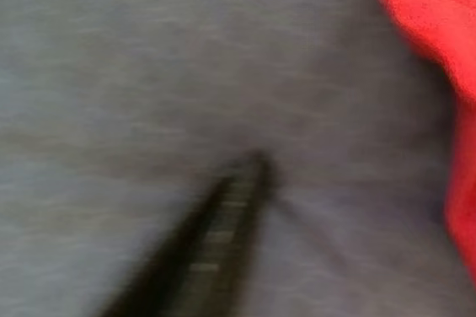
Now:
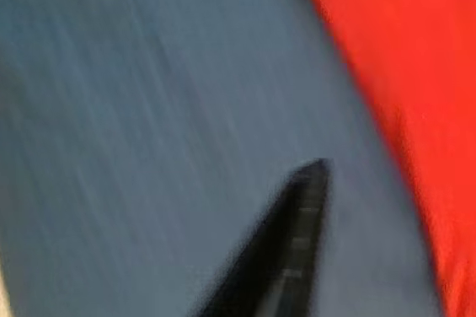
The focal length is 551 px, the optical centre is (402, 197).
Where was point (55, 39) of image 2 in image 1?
out of view
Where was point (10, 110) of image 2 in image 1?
out of view
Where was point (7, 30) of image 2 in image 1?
out of view
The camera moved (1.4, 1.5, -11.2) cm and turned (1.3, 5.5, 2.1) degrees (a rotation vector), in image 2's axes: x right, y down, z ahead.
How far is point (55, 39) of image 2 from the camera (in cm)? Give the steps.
Same point in image 1: out of view, so can't triangulate
Depth by eye ≈ 17.9 cm
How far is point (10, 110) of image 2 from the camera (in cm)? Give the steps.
Same point in image 1: out of view, so can't triangulate
Depth by eye ≈ 18.5 cm
